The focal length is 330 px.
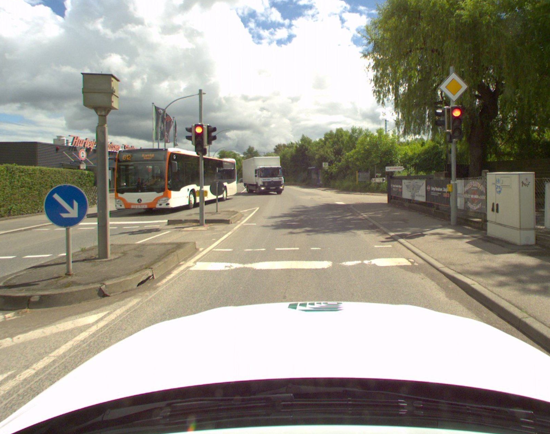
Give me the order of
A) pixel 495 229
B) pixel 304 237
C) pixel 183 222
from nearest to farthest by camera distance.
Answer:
1. pixel 495 229
2. pixel 304 237
3. pixel 183 222

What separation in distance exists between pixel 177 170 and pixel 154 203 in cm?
171

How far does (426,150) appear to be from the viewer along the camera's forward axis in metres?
34.4

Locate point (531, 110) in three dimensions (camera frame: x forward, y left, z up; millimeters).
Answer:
(14165, -12262, 4965)

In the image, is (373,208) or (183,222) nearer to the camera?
(183,222)

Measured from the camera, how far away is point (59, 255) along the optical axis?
24.3 ft

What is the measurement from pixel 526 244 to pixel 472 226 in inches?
91.9

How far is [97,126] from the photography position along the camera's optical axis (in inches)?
222

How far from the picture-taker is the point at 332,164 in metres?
45.0

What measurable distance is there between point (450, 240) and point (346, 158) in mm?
34610

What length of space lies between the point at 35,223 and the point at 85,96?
968 centimetres

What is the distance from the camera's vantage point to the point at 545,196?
5.49 m

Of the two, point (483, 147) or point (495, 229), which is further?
point (483, 147)

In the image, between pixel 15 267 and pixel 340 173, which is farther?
pixel 340 173

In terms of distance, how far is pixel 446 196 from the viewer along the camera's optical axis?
9.67 meters

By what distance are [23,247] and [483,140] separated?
70.0ft

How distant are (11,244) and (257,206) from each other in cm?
1061

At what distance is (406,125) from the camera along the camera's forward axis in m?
18.1

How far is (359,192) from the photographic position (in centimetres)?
3218

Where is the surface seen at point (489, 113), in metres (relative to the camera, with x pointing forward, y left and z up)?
(17.02, -12.10, 5.68)

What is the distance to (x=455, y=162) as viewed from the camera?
20043mm

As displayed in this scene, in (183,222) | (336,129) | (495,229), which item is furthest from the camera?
(336,129)

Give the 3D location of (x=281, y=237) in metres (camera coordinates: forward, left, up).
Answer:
(8.51, -0.21, -0.48)
